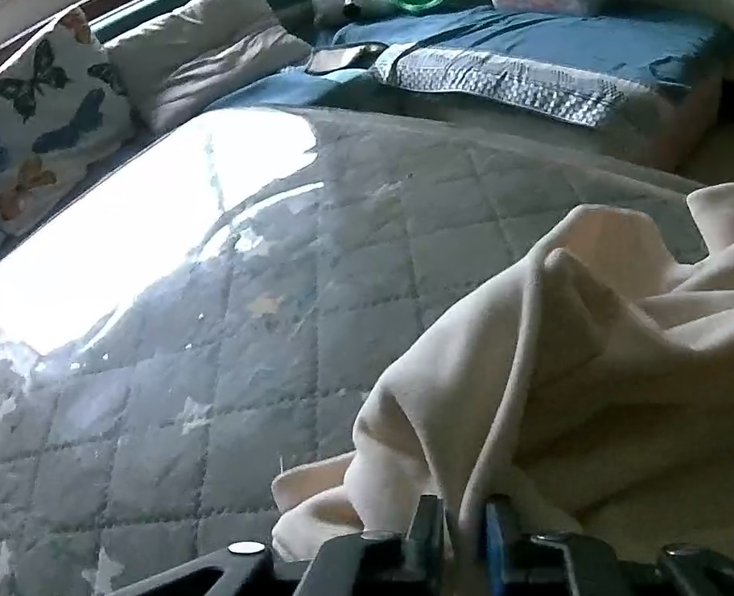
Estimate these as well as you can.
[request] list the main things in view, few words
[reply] table, fabric, gripper, cushions, sofa
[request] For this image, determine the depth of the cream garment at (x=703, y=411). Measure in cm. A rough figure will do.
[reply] 18
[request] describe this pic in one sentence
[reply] A dark gripper is at a crumpled cream cloth on a table with a grey quilted star-pattern cover under a shiny clear layer, with cushions and blue seating behind.
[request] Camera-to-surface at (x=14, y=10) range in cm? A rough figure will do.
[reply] 197
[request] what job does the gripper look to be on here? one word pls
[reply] Folding
